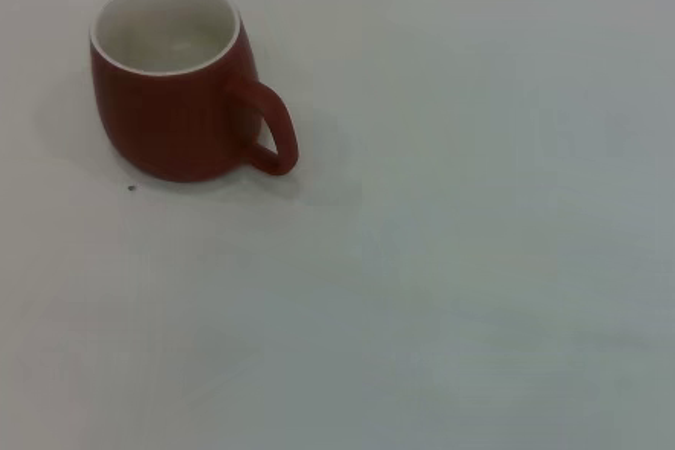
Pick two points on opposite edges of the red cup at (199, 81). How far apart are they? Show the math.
Real size ≈ 9.3 cm
Edges: (96, 102), (256, 70)
Apparent size = √((256 - 96)² + (102 - 70)²) = 163 px
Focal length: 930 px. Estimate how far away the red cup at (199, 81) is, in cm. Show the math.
Distance from the camera = focal length × real size / apparent size = 930 × 9.3 / 163 = 53.1 cm
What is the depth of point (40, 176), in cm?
57.7
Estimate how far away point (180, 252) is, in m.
0.557
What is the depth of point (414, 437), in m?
0.510
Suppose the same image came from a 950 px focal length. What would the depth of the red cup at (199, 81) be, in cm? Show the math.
Distance from the camera = focal length × real size / apparent size = 950 × 9.3 / 163 = 54.2 cm
